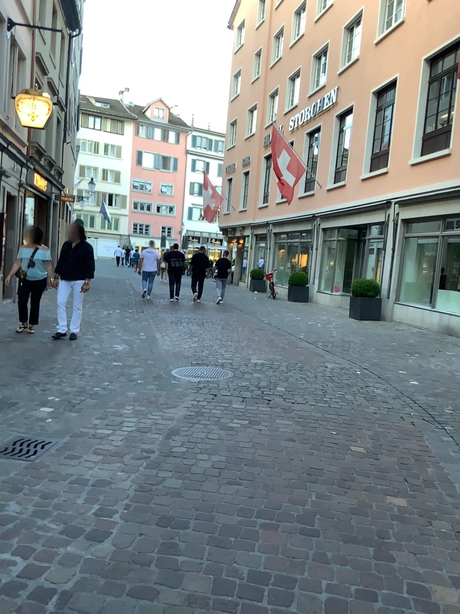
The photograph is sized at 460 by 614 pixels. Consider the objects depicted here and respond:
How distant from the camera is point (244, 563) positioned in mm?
2133

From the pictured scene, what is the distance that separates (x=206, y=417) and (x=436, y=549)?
2.06 metres

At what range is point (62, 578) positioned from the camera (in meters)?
1.95

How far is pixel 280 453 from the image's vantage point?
3.43m

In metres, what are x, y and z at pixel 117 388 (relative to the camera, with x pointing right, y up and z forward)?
(-1.03, -0.81, 4.71)

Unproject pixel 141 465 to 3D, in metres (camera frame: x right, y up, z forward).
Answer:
(-0.52, -0.98, 3.05)

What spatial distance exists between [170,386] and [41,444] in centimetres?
180

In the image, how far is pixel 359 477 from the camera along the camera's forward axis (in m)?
3.15

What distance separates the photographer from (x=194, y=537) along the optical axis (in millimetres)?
2297

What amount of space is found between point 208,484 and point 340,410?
2.07m

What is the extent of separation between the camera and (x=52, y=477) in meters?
2.80

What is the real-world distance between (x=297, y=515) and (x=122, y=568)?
94 cm

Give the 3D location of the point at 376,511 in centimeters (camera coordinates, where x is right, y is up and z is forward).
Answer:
(78, -112, 272)

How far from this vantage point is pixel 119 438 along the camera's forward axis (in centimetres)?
347

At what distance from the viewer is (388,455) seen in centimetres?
358

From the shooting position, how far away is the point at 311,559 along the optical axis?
2205 mm
